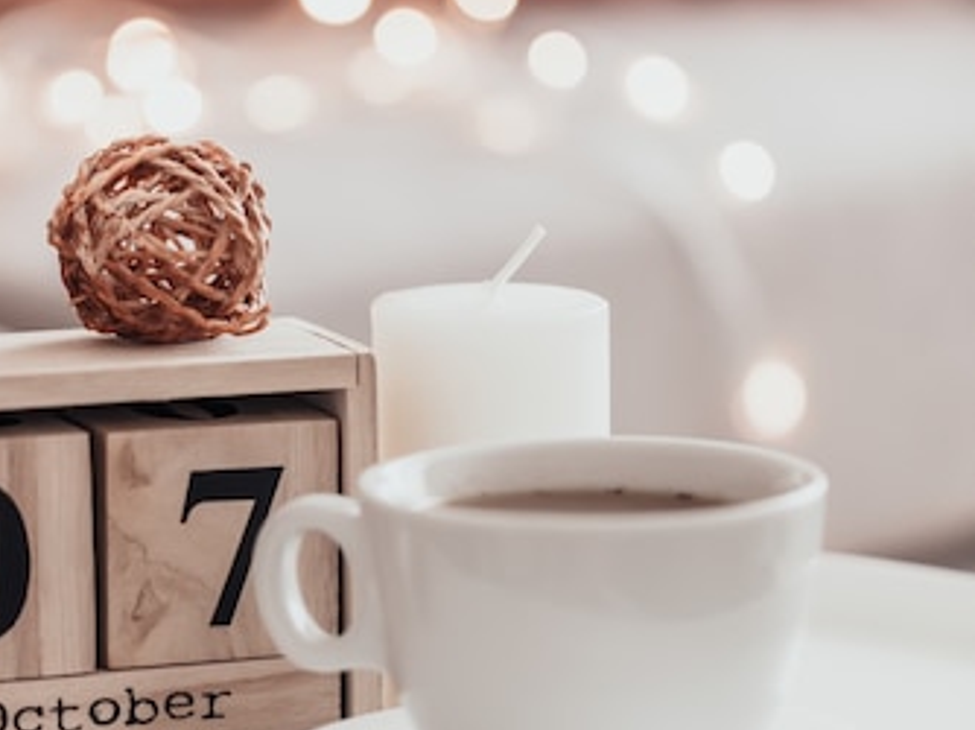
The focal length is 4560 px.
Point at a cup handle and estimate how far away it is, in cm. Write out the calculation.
Location: (290, 585)
Opposite edges: (302, 494), (334, 670)
Size in the image = sqrt((334 - 302)^2 + (670 - 494)^2) = 179 px
Physical size ≈ 4.2 cm
Distance = focal length * physical size / size in the image = 4560 * 4.2 / 179 = 107.0 cm
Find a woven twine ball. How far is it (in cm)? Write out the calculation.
Location: (164, 240)
Opposite edges: (59, 200), (264, 284)
Size in the image = sqrt((264 - 59)^2 + (284 - 200)^2) = 222 px
Physical size ≈ 5.6 cm
Distance = focal length * physical size / size in the image = 4560 * 5.6 / 222 = 115.0 cm
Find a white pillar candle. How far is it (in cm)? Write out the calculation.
Location: (488, 363)
Opposite edges: (378, 372), (608, 357)
Size in the image = sqrt((608 - 378)^2 + (372 - 357)^2) = 230 px
Physical size ≈ 6.0 cm
Distance = focal length * physical size / size in the image = 4560 * 6.0 / 230 = 119.0 cm
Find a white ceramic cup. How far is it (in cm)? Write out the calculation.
Location: (570, 617)
Opposite edges: (261, 594), (798, 640)
Size in the image = sqrt((798 - 261)^2 + (640 - 594)^2) = 539 px
Physical size ≈ 11.9 cm
Distance = focal length * physical size / size in the image = 4560 * 11.9 / 539 = 100.7 cm
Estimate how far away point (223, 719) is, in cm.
112.2
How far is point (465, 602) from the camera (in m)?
1.004
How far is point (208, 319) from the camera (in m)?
1.158
